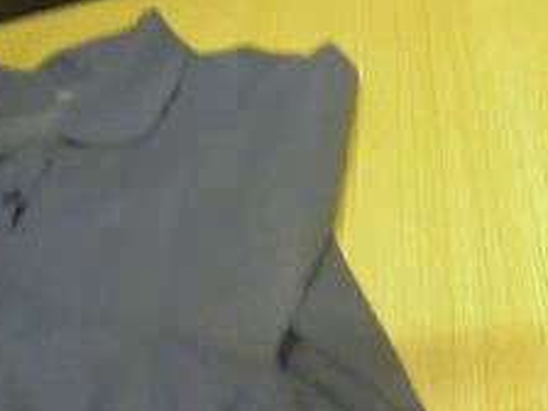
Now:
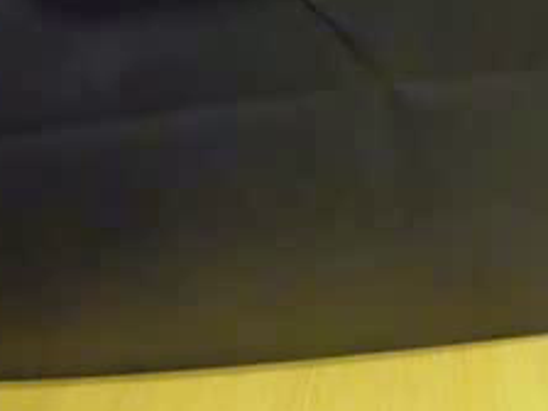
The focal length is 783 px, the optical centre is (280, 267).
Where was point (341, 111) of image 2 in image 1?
out of view
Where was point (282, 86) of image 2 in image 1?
out of view
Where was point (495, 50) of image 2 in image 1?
out of view
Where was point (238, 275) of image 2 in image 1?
out of view
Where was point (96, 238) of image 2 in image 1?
out of view
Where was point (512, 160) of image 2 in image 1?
out of view
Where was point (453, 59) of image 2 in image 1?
out of view
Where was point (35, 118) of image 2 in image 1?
out of view
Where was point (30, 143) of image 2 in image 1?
out of view
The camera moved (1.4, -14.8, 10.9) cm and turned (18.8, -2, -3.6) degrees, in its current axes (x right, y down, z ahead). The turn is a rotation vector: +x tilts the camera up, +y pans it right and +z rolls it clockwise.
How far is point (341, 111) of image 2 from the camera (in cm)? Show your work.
In image 1: out of view, so can't triangulate
Depth by eye ≈ 40.9 cm
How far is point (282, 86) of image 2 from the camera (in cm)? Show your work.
In image 1: out of view, so can't triangulate
Depth by eye ≈ 40.1 cm
